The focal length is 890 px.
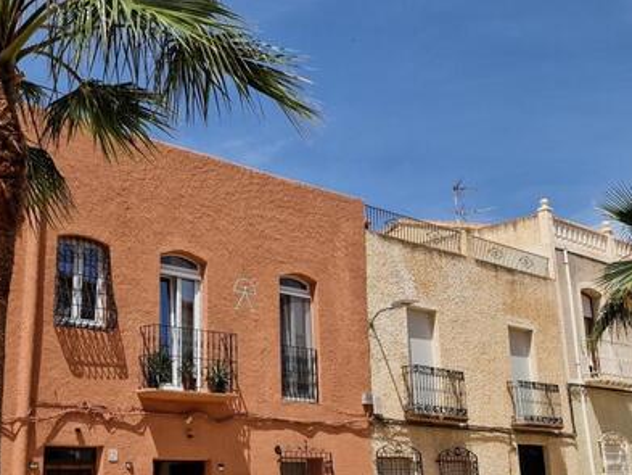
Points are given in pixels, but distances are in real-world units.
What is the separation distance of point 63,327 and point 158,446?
2541 millimetres

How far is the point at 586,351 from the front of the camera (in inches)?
952

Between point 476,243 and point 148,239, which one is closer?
point 148,239

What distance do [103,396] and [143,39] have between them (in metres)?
8.73

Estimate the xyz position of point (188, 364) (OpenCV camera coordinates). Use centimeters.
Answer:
(-216, 215, 1484)

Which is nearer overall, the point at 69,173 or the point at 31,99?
the point at 31,99

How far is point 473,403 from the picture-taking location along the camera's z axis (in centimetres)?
2043

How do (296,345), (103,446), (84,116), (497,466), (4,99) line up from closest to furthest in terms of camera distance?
(4,99), (84,116), (103,446), (296,345), (497,466)

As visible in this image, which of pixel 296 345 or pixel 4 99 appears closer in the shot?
pixel 4 99

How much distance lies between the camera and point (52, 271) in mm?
13403

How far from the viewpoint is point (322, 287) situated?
17841 millimetres

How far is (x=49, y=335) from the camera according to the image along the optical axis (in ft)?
43.0

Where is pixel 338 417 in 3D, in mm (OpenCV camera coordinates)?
(407, 3463, 17186)

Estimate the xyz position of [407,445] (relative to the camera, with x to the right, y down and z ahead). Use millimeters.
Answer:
(1847, 4258, 18496)

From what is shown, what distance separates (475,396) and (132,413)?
931 centimetres

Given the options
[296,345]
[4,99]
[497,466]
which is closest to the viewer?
[4,99]

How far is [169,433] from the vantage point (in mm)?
14388

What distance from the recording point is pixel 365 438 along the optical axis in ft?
57.9

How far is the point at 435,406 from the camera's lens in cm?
1917

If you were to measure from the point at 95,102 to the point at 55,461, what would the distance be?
24.7 feet

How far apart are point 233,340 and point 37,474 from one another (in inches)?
173

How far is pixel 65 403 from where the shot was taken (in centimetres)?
1309

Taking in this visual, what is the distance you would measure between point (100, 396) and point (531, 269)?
1418cm
